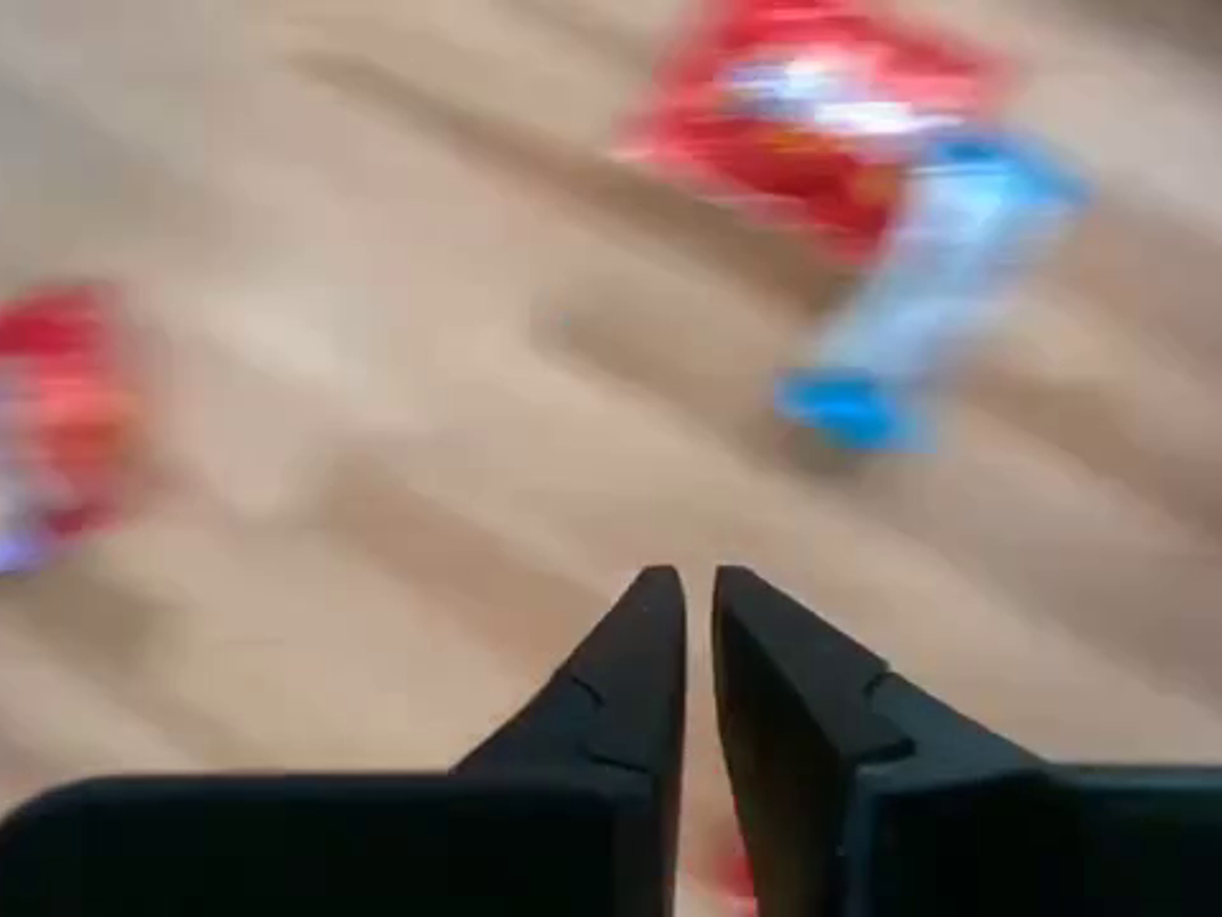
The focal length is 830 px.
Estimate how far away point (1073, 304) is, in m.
0.24
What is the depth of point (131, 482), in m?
0.28
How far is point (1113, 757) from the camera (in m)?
0.24
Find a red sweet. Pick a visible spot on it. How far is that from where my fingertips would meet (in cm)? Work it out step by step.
Where the fingertips would meet: pixel (707, 600), depth: about 10.9 cm
Red sweet: pixel (805, 90), depth: about 23.9 cm
Forward = object depth - fingertip depth = 23.9 - 10.9 = 13.0 cm
Right of the fingertips: about 4.1 cm
Down from the fingertips: about -12.6 cm
Straight-line distance = sqrt(forward^2 + right^2 + down^2) = sqrt(13.0^2 + 4.1^2 + (-12.6)^2) = 18.6 cm
